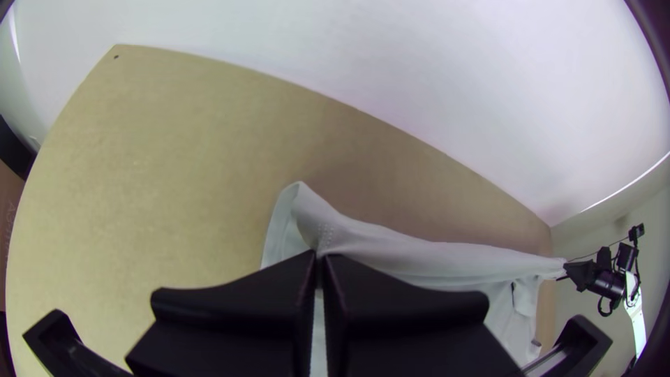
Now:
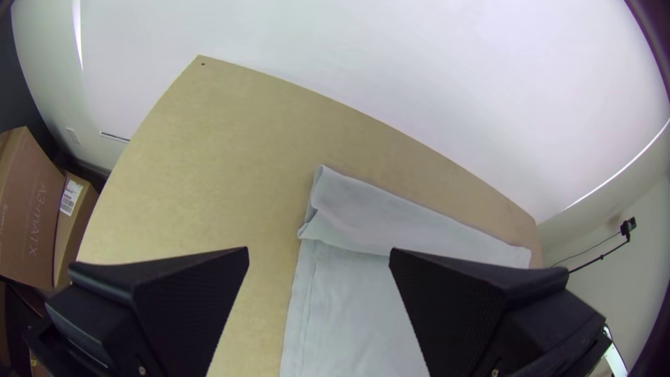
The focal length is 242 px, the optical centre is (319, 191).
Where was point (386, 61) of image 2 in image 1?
[397, 27]
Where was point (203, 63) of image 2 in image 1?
[117, 55]
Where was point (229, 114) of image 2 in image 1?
[130, 138]
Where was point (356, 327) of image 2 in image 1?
out of view
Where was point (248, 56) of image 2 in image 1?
[173, 35]
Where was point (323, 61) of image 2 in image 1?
[287, 27]
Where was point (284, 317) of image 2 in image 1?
out of view
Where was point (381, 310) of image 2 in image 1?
out of view
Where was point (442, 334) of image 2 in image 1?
on the gripper
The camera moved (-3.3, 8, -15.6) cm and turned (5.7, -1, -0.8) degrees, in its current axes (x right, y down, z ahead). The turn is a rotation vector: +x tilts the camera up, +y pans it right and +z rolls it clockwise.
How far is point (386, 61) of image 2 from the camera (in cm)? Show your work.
In image 1: (397, 27)
Lens distortion: too large to triangulate
Depth: about 36.0 cm
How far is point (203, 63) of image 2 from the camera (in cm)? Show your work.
In image 1: (117, 55)
Lens distortion: too large to triangulate
Depth: about 35.2 cm
